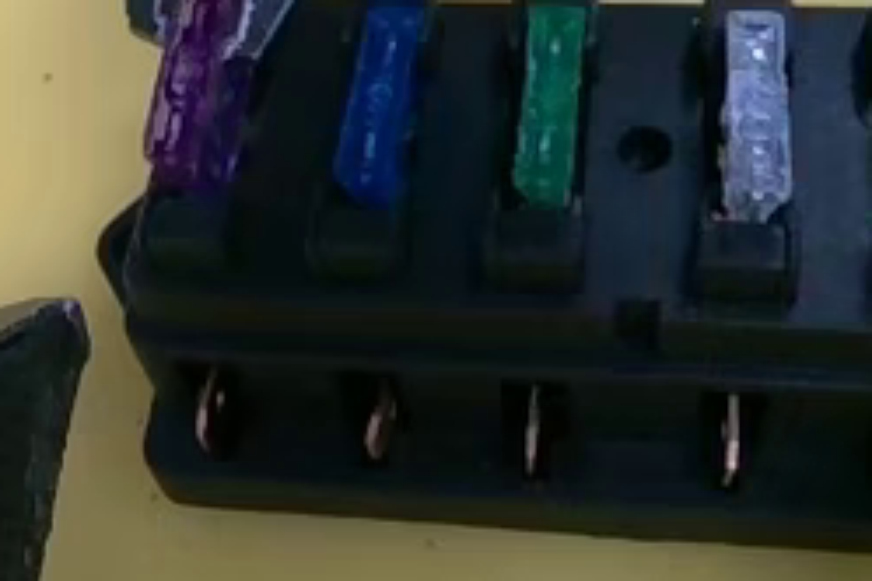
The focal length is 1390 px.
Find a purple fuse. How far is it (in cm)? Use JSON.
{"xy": [194, 124], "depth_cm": 11.8}
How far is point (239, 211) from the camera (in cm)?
12.0
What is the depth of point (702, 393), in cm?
11.8
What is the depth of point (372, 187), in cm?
11.6
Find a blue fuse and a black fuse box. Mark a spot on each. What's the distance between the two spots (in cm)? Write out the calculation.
Blue fuse: pixel (383, 96), depth ≈ 12.0 cm
Black fuse box: pixel (793, 379), depth ≈ 11.4 cm
Gap across the image ≈ 4.1 cm
Depth gap = 12.0 − 11.4 = 0.6 cm
Straight-line distance = √(gap across the image² + depth gap²) = √(4.1² + 0.6²) = 4.1 cm
